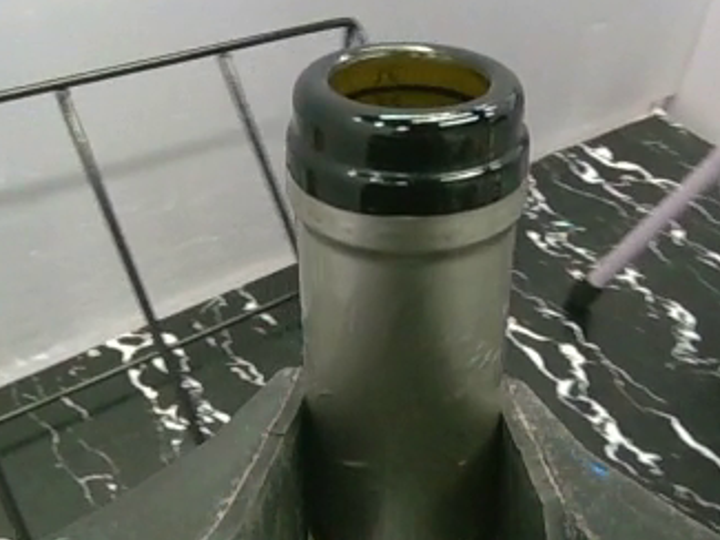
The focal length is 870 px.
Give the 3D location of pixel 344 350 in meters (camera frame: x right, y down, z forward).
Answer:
(-0.002, 0.010, 0.108)

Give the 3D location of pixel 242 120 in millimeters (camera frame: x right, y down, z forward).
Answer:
(-74, -95, 562)

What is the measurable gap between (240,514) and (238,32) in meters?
0.469

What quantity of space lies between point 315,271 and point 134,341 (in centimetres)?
49.0

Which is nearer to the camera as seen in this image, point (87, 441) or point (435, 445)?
point (435, 445)

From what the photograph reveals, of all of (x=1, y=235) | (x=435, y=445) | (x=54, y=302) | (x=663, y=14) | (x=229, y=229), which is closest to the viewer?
(x=435, y=445)

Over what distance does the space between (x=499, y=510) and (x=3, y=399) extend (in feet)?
1.510

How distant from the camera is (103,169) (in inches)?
20.29

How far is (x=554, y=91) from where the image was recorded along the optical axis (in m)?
0.773

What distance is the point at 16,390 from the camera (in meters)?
0.532

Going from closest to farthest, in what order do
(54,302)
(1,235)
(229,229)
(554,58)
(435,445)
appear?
(435,445), (1,235), (54,302), (229,229), (554,58)

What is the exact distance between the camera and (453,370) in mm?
109

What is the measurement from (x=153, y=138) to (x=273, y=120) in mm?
87

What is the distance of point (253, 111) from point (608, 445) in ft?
1.018

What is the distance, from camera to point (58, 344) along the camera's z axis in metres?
0.557

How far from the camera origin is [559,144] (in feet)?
2.680

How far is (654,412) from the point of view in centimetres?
56.3

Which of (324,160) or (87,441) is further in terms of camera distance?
(87,441)

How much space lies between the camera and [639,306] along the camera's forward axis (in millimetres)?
646

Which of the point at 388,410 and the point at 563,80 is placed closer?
the point at 388,410

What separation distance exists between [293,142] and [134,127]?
0.437m

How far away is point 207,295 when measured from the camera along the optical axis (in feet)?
2.007

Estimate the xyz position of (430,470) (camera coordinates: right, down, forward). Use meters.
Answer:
(0.010, 0.027, 0.114)
